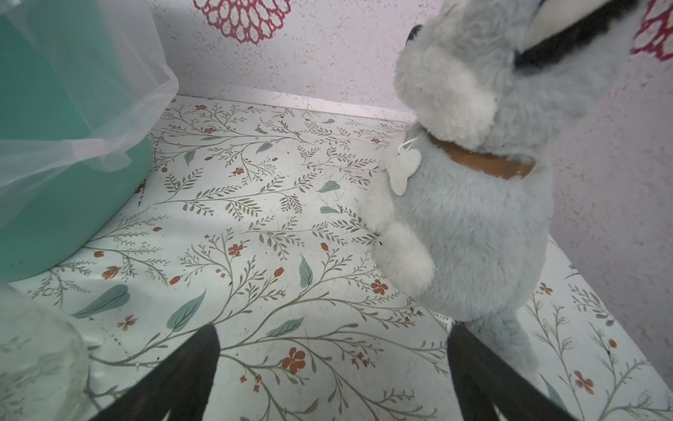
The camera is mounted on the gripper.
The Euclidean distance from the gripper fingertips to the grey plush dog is 0.14 m.
